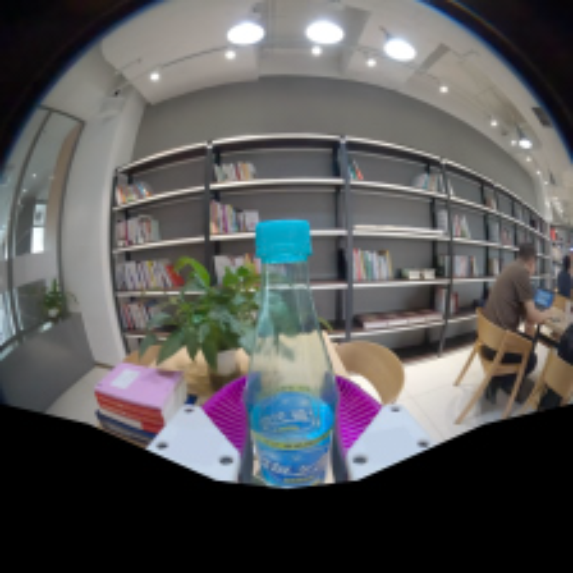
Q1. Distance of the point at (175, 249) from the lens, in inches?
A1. 75.2 inches

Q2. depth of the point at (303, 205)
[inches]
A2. 73.6 inches

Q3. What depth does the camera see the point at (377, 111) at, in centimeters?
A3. 168.3 centimeters

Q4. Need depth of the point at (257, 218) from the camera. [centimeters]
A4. 179.0 centimeters

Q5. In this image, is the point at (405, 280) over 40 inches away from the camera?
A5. yep

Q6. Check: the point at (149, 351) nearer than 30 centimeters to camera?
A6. nope

